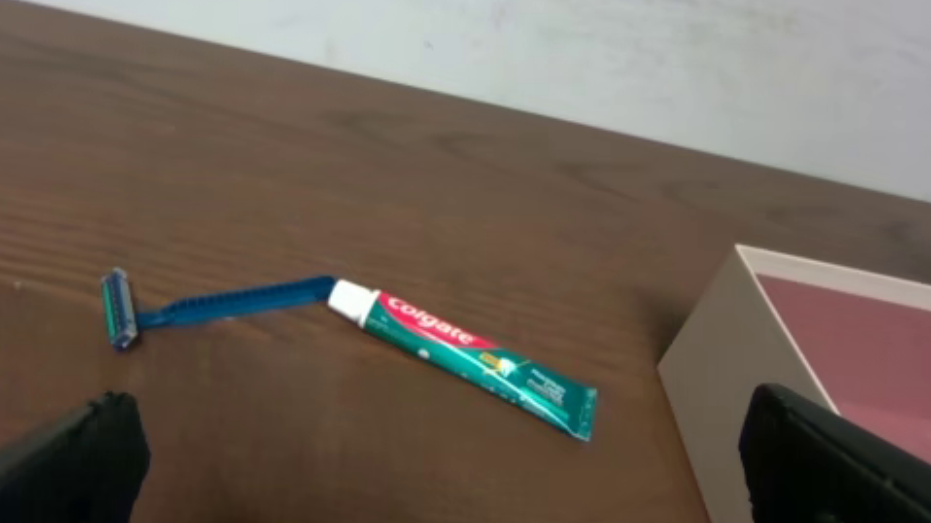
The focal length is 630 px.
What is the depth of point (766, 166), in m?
0.66
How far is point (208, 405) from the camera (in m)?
0.28
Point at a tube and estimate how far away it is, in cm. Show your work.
Pixel: (473, 358)
Edges: (335, 288), (591, 416)
Apparent size = √((591 - 335)² + (416 - 288)²) = 286 px
Physical size ≈ 14.4 cm
Distance from the camera = focal length · physical size / apparent size = 630 · 14.4 / 286 = 31.7 cm
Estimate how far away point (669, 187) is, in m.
0.56
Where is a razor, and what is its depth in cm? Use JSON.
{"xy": [226, 304], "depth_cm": 32.4}
